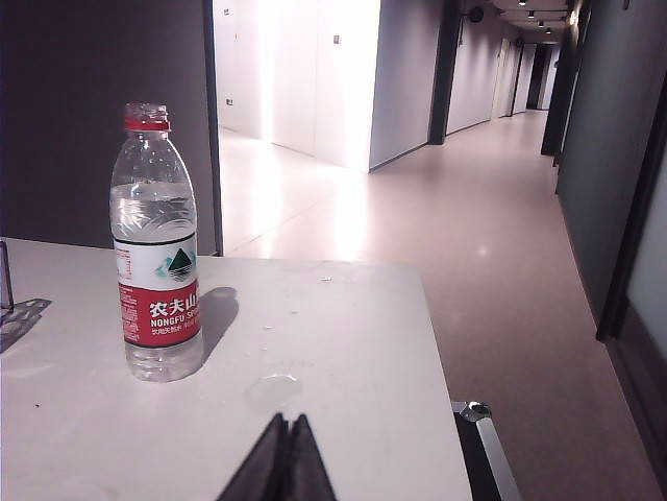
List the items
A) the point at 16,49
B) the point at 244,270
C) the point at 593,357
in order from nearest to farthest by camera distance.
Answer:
the point at 244,270 → the point at 16,49 → the point at 593,357

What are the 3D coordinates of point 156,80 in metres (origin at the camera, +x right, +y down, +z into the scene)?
(-0.745, -0.685, 1.943)

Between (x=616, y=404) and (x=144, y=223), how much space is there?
68.41 inches

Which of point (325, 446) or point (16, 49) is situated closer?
point (325, 446)

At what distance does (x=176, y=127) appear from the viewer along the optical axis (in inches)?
82.92

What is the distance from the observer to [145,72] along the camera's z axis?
1.88 m

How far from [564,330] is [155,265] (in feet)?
6.84

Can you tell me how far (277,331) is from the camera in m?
0.49

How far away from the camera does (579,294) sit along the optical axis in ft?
8.01

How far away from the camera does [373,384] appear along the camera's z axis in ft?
1.36

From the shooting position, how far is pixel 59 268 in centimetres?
62.0

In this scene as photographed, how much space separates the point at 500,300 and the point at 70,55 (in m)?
2.04

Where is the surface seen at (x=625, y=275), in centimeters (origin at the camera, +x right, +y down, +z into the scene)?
(111.4, 10.1, 185.5)

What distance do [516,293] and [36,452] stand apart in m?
2.38

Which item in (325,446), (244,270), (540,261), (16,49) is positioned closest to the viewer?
(325,446)

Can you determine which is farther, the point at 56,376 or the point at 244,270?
the point at 244,270

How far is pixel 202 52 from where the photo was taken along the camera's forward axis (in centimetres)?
219.9

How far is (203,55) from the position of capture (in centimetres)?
221.1

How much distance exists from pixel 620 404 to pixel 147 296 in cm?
172.0

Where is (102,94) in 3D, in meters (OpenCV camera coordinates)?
(-0.840, -0.547, 1.689)

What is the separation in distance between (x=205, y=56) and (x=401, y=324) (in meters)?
2.08

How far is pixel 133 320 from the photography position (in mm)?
384
